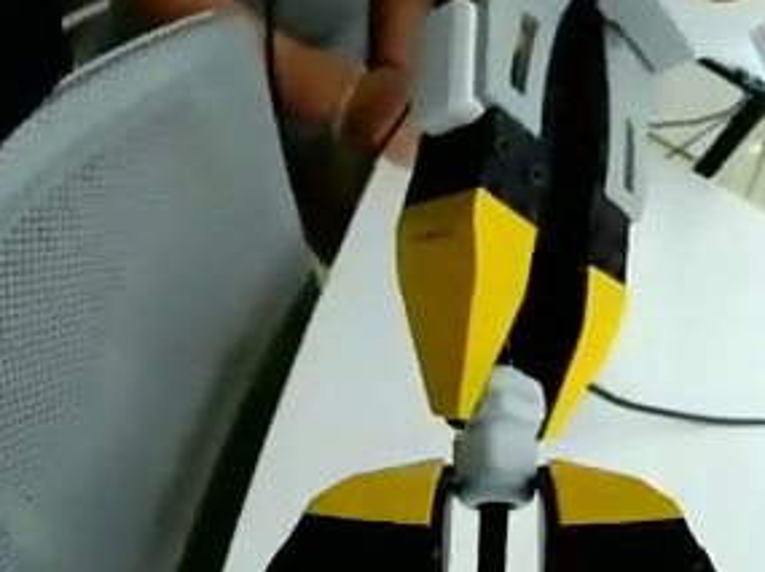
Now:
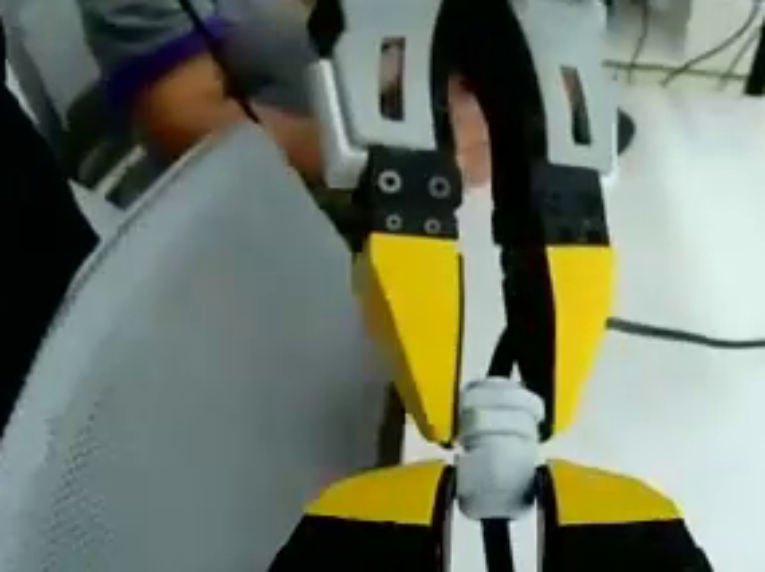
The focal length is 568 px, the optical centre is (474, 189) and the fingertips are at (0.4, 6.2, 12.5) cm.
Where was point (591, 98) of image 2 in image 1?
[637, 152]
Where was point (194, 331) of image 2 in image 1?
[118, 208]
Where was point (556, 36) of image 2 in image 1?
[627, 90]
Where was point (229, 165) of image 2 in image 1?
[204, 52]
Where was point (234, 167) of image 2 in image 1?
[207, 56]
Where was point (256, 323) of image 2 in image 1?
[179, 221]
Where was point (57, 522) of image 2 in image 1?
out of view
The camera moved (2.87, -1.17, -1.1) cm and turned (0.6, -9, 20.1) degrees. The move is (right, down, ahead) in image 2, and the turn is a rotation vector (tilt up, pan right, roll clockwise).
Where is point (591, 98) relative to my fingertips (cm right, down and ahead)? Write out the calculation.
Match in image 1: (637, 152)
Lens distortion: small
Corrected for the turn = (637, 152) rotated by (-0.6, 9, -20.1) degrees = (713, 83)
Shift in x = 713 - 591 = 122 px
Pixels from centre = 713 - 474 = 239 px
Depth = (focal length · move right - pixels from centre · move ahead) / shift = (568 · 2.87 - 239 · (-1.1)) / 122 = (1630.16 - (-262.9)) / 122 = 1893.06 / 122 = 15.5 cm
Right of the camera = (x - centre x) · depth / focal length = (591 - 474) · 15.5 / 568 = 3.2 cm
Down from the camera = (y - centre y) · depth / focal length = (98 - 189) · 15.5 / 568 = -2.5 cm
Offset = (right, down, depth) - fingertips = (3.2, -2.5, 15.5) - (0.4, 6.2, 12.5) = (2.8, -8.7, 3.0) cm
If I closed now, would that point be between the fingertips? no
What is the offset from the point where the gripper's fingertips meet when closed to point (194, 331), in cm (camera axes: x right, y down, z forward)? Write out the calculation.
Match in image 1: (118, 208)
Lens distortion: too large to triangulate
Depth ≈ 24.7 cm
Right of the camera ≈ -13.7 cm
Down from the camera ≈ 6.9 cm
Offset = (right, down, depth) - fingertips = (-13.7, 6.9, 24.7) - (0.4, 6.2, 12.5) = (-14.1, 0.7, 12.2) cm
If I closed now, would that point be between the fingertips? no
